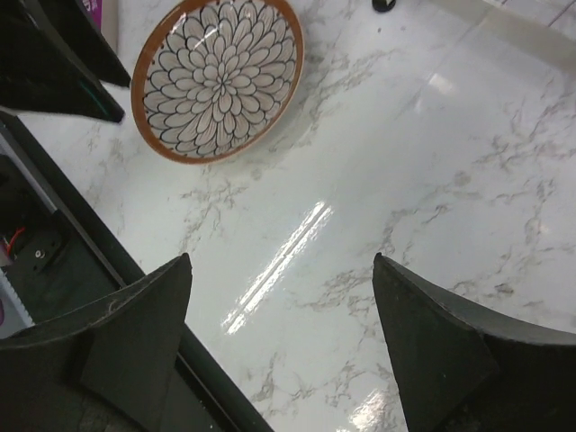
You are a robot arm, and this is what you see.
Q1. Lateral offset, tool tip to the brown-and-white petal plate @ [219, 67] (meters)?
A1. Close to 0.073m left.

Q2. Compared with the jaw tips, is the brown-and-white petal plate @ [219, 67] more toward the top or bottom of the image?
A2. The brown-and-white petal plate @ [219, 67] is closer to the top edge than the jaw tips.

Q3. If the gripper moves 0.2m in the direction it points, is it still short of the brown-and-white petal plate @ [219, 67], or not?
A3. yep

